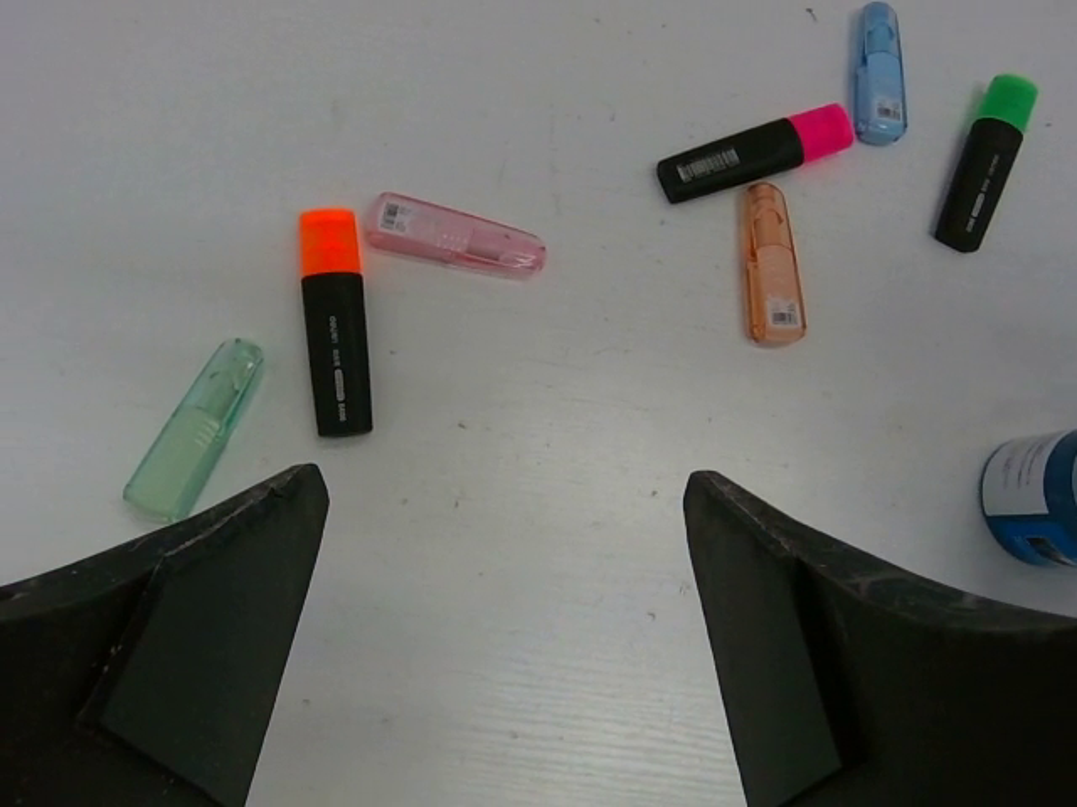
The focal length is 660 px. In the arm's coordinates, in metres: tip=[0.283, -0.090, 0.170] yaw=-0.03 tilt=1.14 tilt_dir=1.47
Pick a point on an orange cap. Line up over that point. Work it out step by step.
Orange cap: at (327, 231)
Going straight down, the gripper lands at: (463, 529)
Gap right in the picture ≈ -0.067 m
Gap up in the picture ≈ 0.132 m
Picture right, in the arm's axes = (cos(yaw), sin(yaw)) = (cos(-0.03), sin(-0.03)) = (1.000, -0.030)
Picture up, in the arm's axes = (-sin(yaw), cos(yaw)) = (0.030, 1.000)
Move = gap right · picture right + gap up · picture up = -0.067 · (1.000, -0.030) + 0.132 · (0.030, 1.000) = (-0.063, 0.134) m
Target = tip + move = (0.283, -0.090) + (-0.063, 0.134) = (0.220, 0.044) m
Distance to move = √((-0.063)² + 0.134²) = 0.148 m
Lined up to begin with (within 0.02 m)? 0.148 ≥ 0.02, so no
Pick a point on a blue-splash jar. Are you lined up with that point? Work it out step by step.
Blue-splash jar: at (1030, 483)
Going straight down, the gripper lands at: (463, 529)
Gap right in the picture ≈ 0.258 m
Gap up in the picture ≈ 0.023 m
Picture right, in the arm's axes = (cos(yaw), sin(yaw)) = (cos(-0.03), sin(-0.03)) = (1.000, -0.030)
Picture up, in the arm's axes = (-sin(yaw), cos(yaw)) = (0.030, 1.000)
Move = gap right · picture right + gap up · picture up = 0.258 · (1.000, -0.030) + 0.023 · (0.030, 1.000) = (0.259, 0.015) m
Target = tip + move = (0.283, -0.090) + (0.259, 0.015) = (0.542, -0.075) m
Distance to move = √(0.259² + 0.015²) = 0.259 m
Lined up (within 0.02 m)? 0.259 ≥ 0.02, so no
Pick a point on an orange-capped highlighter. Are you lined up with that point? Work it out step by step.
Orange-capped highlighter: at (334, 306)
Going straight down, the gripper lands at: (463, 529)
Gap right in the picture ≈ -0.062 m
Gap up in the picture ≈ 0.095 m
Picture right, in the arm's axes = (cos(yaw), sin(yaw)) = (cos(-0.03), sin(-0.03)) = (1.000, -0.030)
Picture up, in the arm's axes = (-sin(yaw), cos(yaw)) = (0.030, 1.000)
Move = gap right · picture right + gap up · picture up = -0.062 · (1.000, -0.030) + 0.095 · (0.030, 1.000) = (-0.059, 0.097) m
Target = tip + move = (0.283, -0.090) + (-0.059, 0.097) = (0.224, 0.007) m
Distance to move = √((-0.059)² + 0.097²) = 0.114 m
Lined up (within 0.02 m)? 0.114 ≥ 0.02, so no
